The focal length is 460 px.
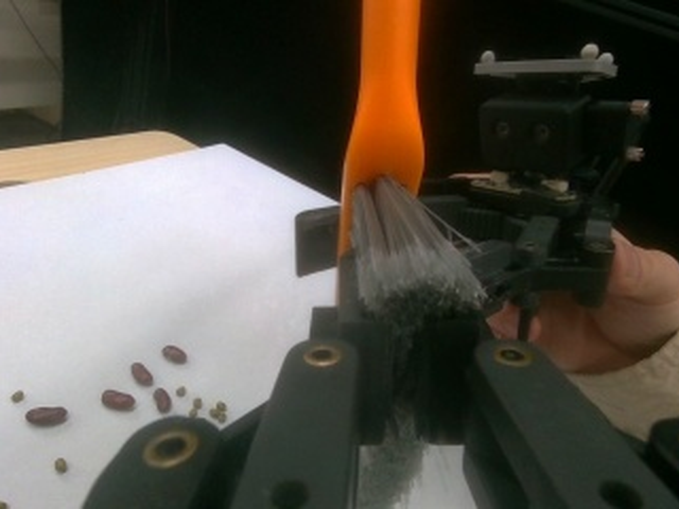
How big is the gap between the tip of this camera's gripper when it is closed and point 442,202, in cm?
9.4

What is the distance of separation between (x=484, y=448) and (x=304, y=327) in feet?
0.922

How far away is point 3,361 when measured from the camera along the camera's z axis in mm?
246

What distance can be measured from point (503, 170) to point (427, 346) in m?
0.153

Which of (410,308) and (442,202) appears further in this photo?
(442,202)

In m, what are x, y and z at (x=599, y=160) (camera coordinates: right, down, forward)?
(0.108, -0.039, 0.189)

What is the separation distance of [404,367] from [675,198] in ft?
3.071

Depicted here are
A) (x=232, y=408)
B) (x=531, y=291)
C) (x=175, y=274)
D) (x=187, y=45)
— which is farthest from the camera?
(x=187, y=45)

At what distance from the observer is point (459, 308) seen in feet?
0.248

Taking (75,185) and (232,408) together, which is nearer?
(232,408)

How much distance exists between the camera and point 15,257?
31.4cm

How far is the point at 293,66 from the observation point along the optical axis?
105.7 centimetres

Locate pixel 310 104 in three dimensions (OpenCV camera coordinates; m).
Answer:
(-0.065, -0.340, 1.047)

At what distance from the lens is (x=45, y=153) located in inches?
18.98

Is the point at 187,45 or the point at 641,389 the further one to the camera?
the point at 187,45

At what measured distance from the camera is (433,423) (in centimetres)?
7.8

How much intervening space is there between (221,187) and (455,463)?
13.99 inches

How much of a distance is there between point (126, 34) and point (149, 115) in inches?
8.72

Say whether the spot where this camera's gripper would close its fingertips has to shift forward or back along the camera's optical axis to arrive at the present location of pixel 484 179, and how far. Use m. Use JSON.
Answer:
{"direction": "forward", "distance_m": 0.097}

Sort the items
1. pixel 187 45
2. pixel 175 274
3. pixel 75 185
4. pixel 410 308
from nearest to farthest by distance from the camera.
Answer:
1. pixel 410 308
2. pixel 175 274
3. pixel 75 185
4. pixel 187 45

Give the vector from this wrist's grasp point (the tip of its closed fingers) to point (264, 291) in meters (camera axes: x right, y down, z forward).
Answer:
(-0.071, 0.022, 0.254)

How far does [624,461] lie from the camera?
0.050 meters

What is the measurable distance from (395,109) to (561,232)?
100 millimetres

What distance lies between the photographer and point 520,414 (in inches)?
2.26

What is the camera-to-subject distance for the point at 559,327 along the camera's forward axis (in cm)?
22.8

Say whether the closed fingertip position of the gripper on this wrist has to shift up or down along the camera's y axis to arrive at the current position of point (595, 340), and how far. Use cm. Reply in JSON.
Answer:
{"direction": "down", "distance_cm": 3.5}

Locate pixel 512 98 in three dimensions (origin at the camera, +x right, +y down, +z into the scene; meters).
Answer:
(0.073, -0.066, 0.192)
